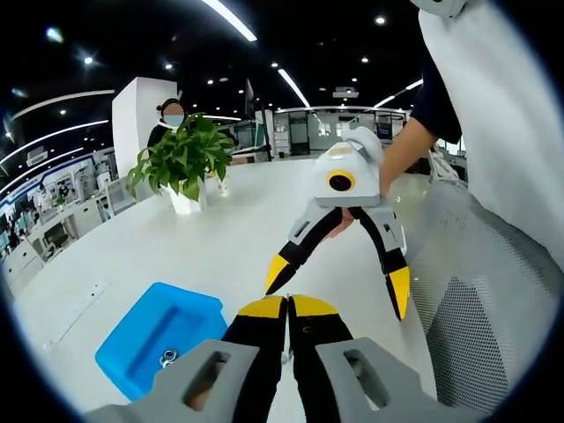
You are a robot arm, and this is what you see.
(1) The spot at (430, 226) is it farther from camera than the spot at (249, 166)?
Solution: no
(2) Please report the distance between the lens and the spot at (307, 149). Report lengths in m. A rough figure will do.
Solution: 5.60 m
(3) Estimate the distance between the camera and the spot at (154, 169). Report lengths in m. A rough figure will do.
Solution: 0.46 m
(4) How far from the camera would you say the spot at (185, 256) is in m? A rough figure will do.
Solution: 0.36 m
